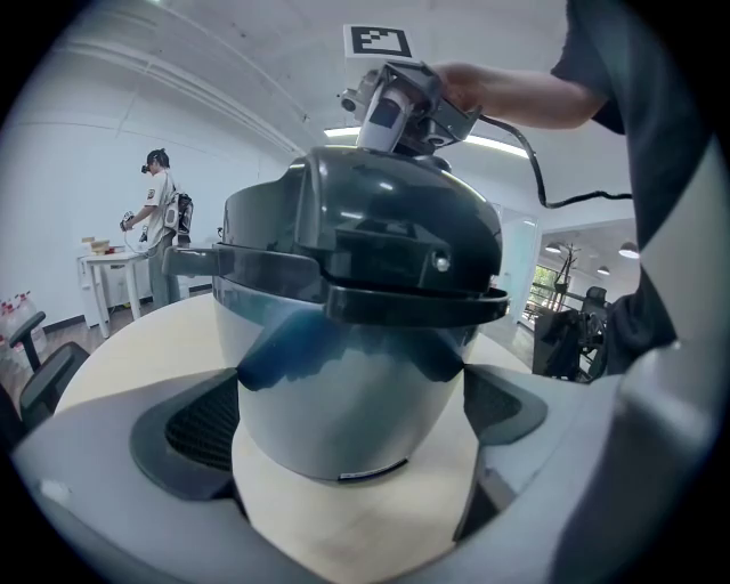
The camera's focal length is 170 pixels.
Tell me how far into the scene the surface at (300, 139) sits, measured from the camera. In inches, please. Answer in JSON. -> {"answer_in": 122.1}
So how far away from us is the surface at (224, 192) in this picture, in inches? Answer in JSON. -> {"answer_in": 86.1}
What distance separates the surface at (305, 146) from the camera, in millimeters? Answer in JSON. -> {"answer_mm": 3315}
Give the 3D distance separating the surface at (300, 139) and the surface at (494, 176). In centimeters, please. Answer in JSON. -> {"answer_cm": 441.4}
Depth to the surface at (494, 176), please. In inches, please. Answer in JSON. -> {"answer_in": 108.4}
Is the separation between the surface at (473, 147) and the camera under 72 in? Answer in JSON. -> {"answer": false}
